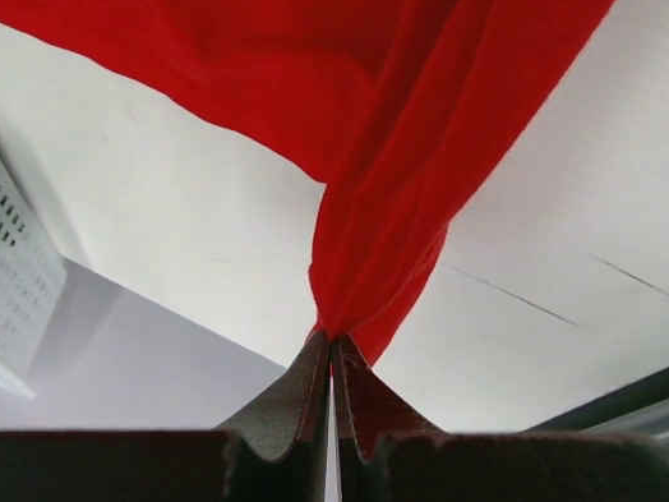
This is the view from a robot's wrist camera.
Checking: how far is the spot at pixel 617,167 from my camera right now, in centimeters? 15.6cm
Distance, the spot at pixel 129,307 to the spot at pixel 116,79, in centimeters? 31.0cm
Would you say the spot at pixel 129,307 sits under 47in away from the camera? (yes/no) Yes
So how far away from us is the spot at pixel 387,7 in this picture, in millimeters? 146mm
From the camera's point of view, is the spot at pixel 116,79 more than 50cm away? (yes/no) No
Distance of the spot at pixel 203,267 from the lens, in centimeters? 32.5cm
